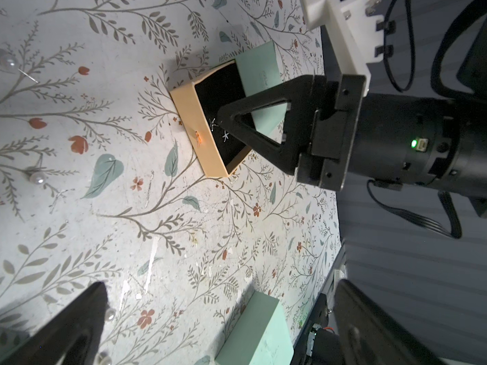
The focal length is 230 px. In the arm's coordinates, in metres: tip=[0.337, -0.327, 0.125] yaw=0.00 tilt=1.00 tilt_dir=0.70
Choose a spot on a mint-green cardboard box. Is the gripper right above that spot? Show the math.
Mint-green cardboard box: at (259, 343)
Where the gripper would land: (105, 249)
Gap right in the image ≈ 0.154 m
Gap up in the image ≈ -0.117 m
Image right, in the arm's axes = (cos(yaw), sin(yaw)) = (cos(0.00), sin(0.00)) = (1.000, 0.000)
Image up, in the arm's axes = (-sin(yaw), cos(yaw)) = (0.000, 1.000)
Move = gap right × image right + gap up × image up = 0.154 × (1.000, 0.000) + (-0.117) × (0.000, 1.000) = (0.154, -0.117) m
New position = tip + move = (0.337, -0.327) + (0.154, -0.117) = (0.491, -0.444) m
Length of the move = √(0.154² + (-0.117)²) = 0.193 m
Lined up (within 0.02 m)? 0.193 ≥ 0.02, so no
